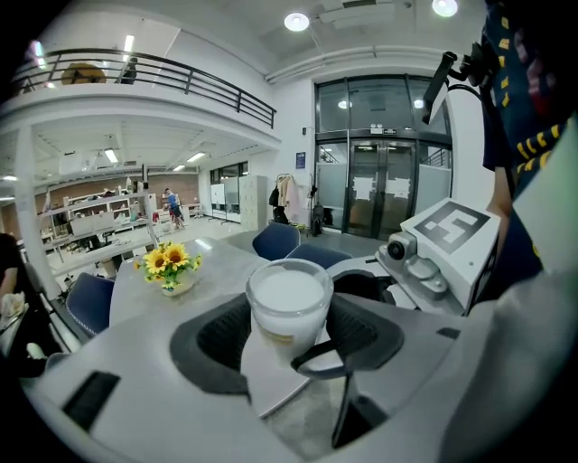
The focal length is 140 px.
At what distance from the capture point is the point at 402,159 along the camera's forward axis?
2469mm

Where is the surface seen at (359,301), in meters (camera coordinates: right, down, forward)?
(0.041, 0.041, 0.068)

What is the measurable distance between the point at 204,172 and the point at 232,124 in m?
4.481

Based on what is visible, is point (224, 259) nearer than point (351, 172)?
Yes

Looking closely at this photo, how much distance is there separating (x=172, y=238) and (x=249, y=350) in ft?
15.020

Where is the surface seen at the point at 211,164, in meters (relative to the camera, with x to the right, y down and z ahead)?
(-3.498, -3.003, 5.404)

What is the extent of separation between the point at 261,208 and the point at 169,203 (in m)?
3.413

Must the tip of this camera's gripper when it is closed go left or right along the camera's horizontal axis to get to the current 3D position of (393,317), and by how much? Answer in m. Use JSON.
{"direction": "right", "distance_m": 0.040}

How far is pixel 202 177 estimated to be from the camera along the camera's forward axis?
19.327 feet

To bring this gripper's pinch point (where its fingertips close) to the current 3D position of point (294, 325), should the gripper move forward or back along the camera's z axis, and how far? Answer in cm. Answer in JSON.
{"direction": "back", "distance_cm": 4.4}

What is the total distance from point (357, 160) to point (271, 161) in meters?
2.500

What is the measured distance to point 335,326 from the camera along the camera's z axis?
0.240 ft

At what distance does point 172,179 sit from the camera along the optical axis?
4.822 m

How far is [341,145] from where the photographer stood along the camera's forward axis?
3155 millimetres

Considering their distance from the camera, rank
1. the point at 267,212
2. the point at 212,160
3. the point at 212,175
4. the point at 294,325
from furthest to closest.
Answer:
the point at 212,175 → the point at 212,160 → the point at 267,212 → the point at 294,325

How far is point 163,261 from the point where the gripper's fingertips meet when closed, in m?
0.475

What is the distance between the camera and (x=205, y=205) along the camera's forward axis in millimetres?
6151

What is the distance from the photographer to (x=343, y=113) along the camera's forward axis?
2870mm

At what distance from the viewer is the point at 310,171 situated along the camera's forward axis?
3.441m

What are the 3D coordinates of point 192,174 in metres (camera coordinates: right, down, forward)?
(-4.676, -2.685, 5.615)

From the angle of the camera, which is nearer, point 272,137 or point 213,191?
point 272,137

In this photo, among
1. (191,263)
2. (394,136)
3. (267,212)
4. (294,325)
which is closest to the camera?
(294,325)

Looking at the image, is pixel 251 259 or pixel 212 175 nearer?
pixel 251 259

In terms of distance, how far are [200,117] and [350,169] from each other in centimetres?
354.9

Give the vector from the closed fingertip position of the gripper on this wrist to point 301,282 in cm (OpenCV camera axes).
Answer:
(0.1, -1.8, -2.3)

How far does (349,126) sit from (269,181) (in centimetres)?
278.7

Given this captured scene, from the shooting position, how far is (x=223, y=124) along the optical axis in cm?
224.4
